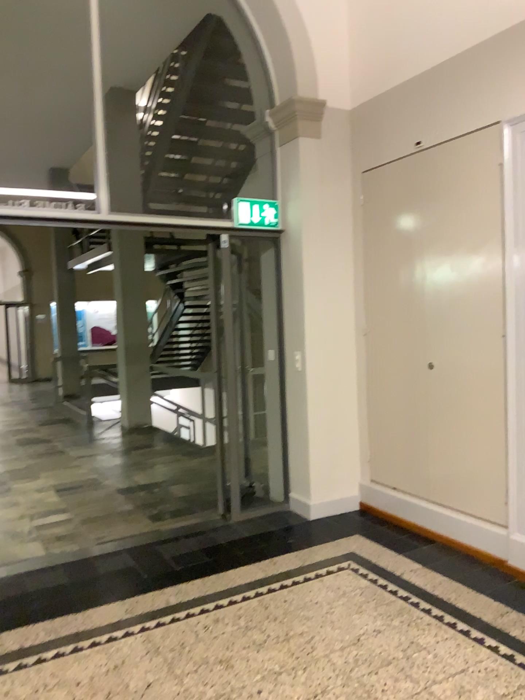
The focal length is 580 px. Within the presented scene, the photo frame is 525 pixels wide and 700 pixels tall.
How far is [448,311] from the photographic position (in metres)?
3.59

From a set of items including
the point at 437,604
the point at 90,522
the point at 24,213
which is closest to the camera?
the point at 437,604

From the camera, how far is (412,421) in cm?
392

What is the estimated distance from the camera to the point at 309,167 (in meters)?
4.15

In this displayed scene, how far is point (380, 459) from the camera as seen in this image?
167 inches

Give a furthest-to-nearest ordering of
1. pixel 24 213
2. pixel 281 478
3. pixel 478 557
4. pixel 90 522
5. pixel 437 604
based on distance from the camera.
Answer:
pixel 281 478
pixel 90 522
pixel 24 213
pixel 478 557
pixel 437 604

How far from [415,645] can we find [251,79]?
402cm

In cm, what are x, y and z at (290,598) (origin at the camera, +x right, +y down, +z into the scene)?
(15, 135, 306)

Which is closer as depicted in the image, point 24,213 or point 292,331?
point 24,213

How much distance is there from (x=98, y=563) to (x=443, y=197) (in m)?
3.10

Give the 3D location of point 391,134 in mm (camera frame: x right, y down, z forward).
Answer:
(886, -1424, 3969)

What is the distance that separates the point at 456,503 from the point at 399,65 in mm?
2853

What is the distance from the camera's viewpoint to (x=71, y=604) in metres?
3.07

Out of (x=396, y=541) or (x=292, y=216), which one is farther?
(x=292, y=216)

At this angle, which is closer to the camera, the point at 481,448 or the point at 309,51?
the point at 481,448

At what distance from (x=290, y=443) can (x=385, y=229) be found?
173 centimetres

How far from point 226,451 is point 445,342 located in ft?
5.78

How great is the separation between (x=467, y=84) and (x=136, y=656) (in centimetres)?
347

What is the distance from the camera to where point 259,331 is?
15.3 ft

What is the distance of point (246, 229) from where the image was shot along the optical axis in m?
4.21

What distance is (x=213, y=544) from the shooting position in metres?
3.84

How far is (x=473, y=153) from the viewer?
3.37m

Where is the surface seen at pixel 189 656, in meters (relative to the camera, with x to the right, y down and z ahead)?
(-0.32, 1.38, 2.56)
